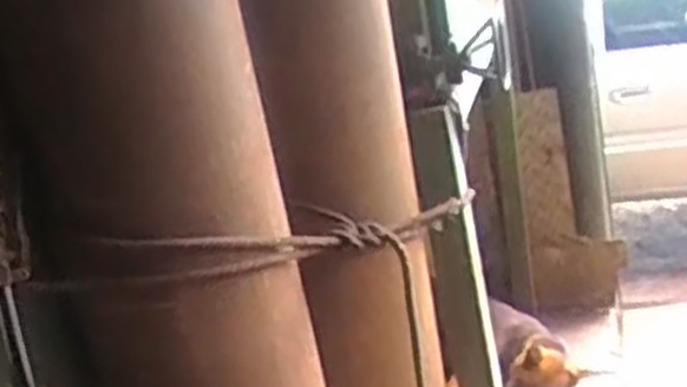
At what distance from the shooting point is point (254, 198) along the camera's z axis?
2.822ft

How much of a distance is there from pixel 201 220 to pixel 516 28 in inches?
63.38

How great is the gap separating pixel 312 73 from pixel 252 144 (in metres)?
0.225

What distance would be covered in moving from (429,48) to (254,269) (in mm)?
458

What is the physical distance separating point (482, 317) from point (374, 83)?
0.388 m

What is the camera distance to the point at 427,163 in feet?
4.005

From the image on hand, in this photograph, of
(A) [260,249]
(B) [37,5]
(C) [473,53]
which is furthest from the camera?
(C) [473,53]

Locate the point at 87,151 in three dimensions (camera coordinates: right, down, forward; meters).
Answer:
(-0.226, -0.037, 0.818)

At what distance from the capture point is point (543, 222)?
2.363 m

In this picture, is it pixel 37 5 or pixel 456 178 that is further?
pixel 456 178

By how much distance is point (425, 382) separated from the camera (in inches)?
43.02

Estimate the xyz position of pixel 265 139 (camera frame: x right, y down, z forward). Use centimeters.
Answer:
(-7.5, -5.1, 88.8)

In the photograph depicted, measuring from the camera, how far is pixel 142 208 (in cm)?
83.7

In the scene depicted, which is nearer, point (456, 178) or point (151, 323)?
point (151, 323)

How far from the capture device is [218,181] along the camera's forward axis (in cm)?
83.0

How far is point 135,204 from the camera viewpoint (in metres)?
0.836

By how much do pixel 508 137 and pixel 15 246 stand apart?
57.41 inches

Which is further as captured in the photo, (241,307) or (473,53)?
(473,53)

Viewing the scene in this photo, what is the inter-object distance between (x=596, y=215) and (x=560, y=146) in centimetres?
29.8

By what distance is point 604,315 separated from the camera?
231.1cm

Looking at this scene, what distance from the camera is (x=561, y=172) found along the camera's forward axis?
7.322 ft

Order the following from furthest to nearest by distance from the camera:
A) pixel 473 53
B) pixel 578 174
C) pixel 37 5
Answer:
pixel 578 174 → pixel 473 53 → pixel 37 5

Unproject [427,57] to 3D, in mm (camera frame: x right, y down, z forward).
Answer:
(106, -171, 1186)
